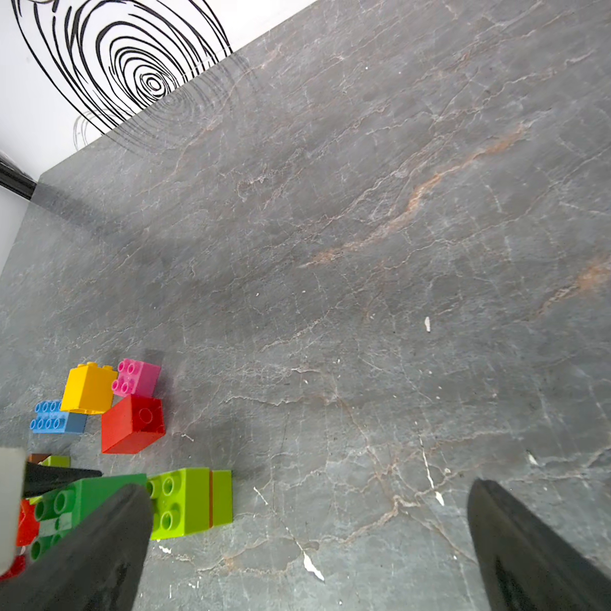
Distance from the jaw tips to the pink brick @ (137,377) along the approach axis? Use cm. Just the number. 18.4
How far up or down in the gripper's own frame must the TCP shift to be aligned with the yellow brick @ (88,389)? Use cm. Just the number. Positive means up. -12.7
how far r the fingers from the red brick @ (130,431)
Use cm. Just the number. 22.9
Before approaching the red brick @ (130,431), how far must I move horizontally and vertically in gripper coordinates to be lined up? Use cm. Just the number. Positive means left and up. [14.3, -11.6]
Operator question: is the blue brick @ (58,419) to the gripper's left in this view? Yes.
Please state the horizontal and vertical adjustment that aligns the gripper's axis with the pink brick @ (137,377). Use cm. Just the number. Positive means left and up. [15.6, -10.5]
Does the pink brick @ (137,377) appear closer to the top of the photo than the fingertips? Yes.
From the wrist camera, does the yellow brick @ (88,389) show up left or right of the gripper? left
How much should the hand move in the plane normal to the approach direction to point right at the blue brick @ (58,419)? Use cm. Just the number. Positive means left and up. [25.3, -16.2]
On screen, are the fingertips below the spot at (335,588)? No.
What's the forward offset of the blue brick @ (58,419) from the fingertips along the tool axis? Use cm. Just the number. 19.4
